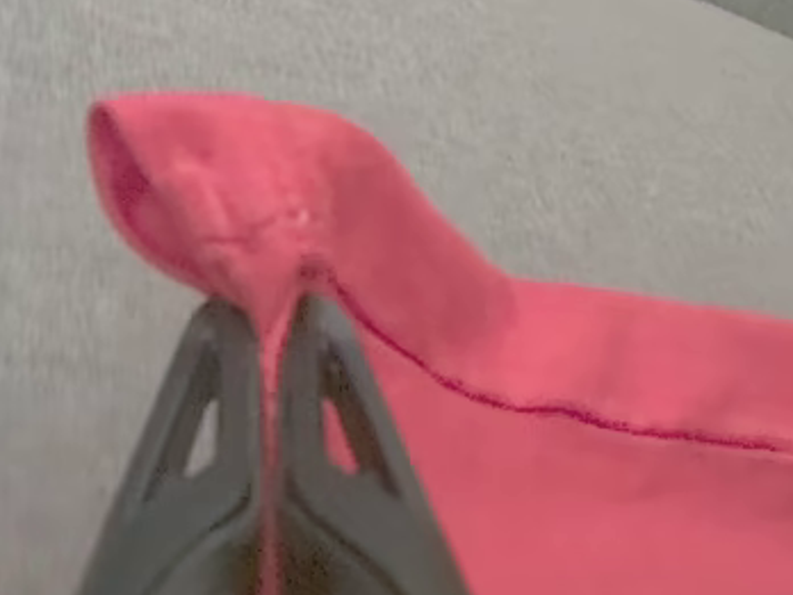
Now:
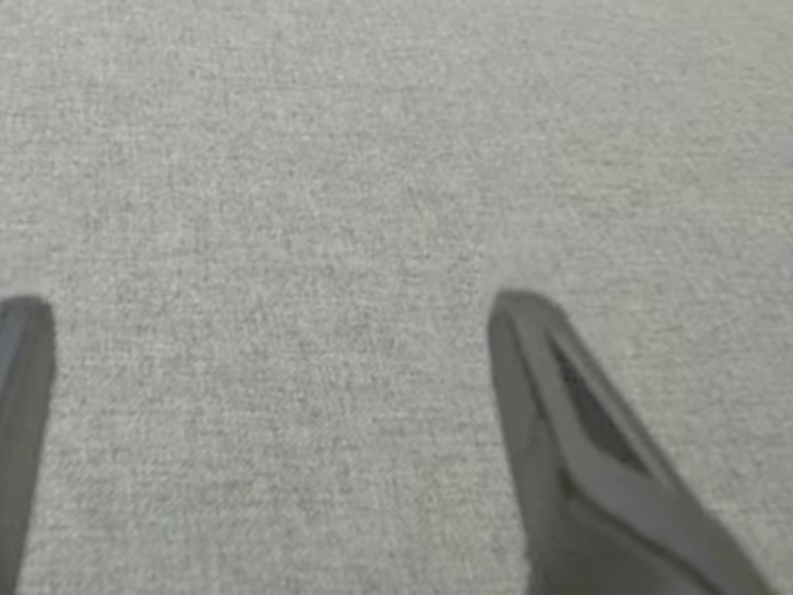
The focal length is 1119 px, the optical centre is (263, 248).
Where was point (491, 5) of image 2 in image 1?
[285, 92]
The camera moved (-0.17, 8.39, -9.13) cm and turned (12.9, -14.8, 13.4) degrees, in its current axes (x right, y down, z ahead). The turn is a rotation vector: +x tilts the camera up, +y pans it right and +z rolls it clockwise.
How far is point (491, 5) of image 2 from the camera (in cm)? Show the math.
Same point in image 1: (285, 92)
Lens distortion: small
With the camera's turn undone = (285, 92) rotated by (-12.9, 14.8, -13.4) degrees = (571, 308)
Disparity in y = 308 - 5 = 303 px
Pixels from centre = 308 - 248 = 60 px
Depth = (focal length × move down - pixels from centre × move ahead) / disparity = (1119 × 8.39 - 60 × (-9.13)) / 303 = (9388.41 - (-547.8)) / 303 = 9936.21 / 303 = 32.8 cm
